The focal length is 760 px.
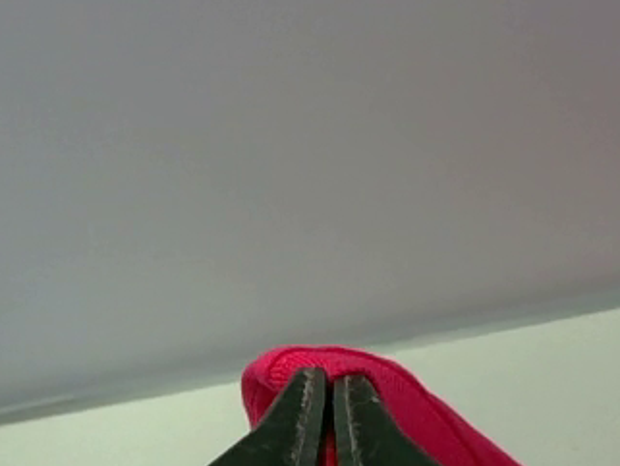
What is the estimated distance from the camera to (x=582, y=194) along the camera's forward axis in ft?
2.508

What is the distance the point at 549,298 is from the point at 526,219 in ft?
0.403

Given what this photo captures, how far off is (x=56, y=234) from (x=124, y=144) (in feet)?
0.508

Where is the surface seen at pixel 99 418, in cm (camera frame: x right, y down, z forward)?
(-27.3, 24.1, 98.2)

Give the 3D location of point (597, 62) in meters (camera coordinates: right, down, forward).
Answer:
(0.254, -0.149, 0.672)

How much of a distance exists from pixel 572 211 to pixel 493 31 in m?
0.222

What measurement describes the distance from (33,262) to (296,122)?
361 mm

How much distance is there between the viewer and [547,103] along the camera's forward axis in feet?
2.299

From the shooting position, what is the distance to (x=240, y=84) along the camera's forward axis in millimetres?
710

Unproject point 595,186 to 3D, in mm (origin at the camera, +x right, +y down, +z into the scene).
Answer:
(286, -46, 756)

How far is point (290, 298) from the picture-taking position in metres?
0.885

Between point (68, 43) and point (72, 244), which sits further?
point (72, 244)

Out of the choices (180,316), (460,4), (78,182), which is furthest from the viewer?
(180,316)

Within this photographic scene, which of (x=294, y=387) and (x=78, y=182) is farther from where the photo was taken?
(x=78, y=182)

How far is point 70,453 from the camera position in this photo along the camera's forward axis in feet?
3.116

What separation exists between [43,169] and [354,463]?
75.4cm

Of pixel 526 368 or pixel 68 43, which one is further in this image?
pixel 526 368

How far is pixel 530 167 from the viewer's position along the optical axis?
0.748m

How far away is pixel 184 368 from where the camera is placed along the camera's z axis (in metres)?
0.979

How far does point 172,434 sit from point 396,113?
47.4cm

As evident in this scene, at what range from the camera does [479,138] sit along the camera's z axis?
730mm

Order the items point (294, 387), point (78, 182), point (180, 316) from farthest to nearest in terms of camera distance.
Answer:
point (180, 316), point (78, 182), point (294, 387)

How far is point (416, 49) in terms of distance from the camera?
2.222 ft
